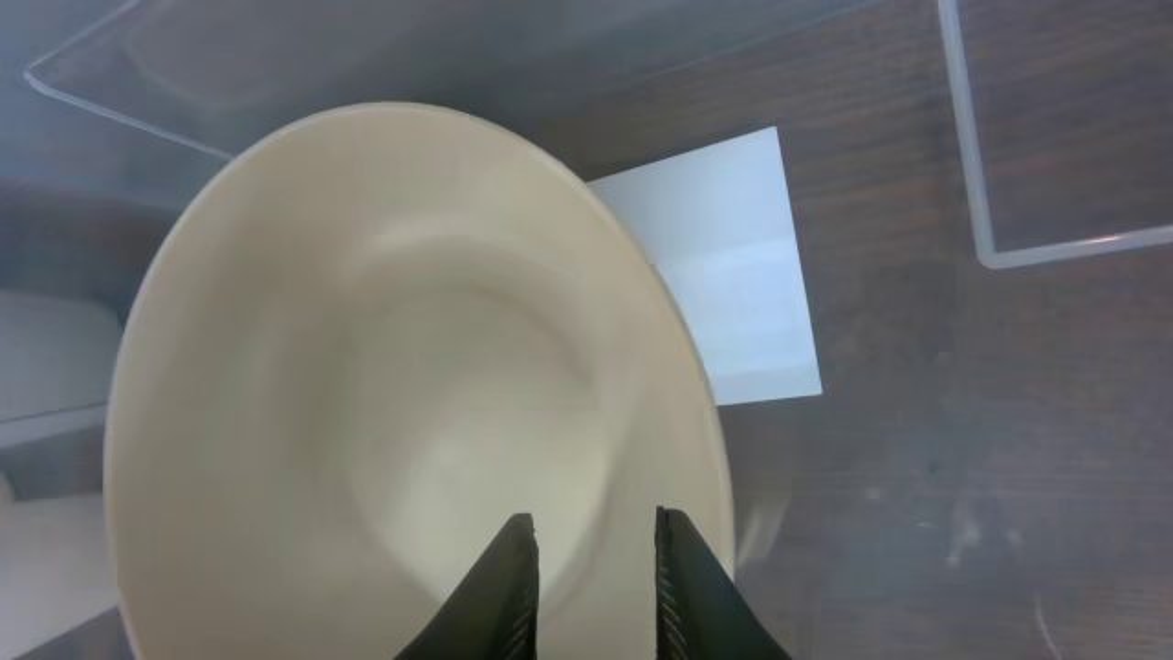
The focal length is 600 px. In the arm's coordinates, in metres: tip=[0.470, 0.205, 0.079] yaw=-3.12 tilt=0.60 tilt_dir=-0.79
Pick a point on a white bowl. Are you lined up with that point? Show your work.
White bowl: pixel (409, 373)
Spot straight below the gripper: (683, 466)
Offset right in the picture ≈ -0.103 m
Offset up in the picture ≈ 0.018 m
Picture right, in the arm's axes = (cos(yaw), sin(yaw)) = (cos(-3.12), sin(-3.12)) = (-1.000, -0.022)
Picture up, in the arm's axes = (-sin(yaw), cos(yaw)) = (0.022, -1.000)
Move = offset right · picture right + offset up · picture up = -0.103 · (-1.000, -0.022) + 0.018 · (0.022, -1.000) = (0.103, -0.016) m
Target = tip + move = (0.470, 0.205) + (0.103, -0.016) = (0.573, 0.189) m
Length of the move = √(0.103² + (-0.016)²) = 0.104 m
Lined up (within 0.02 m)? 0.104 ≥ 0.02, so no
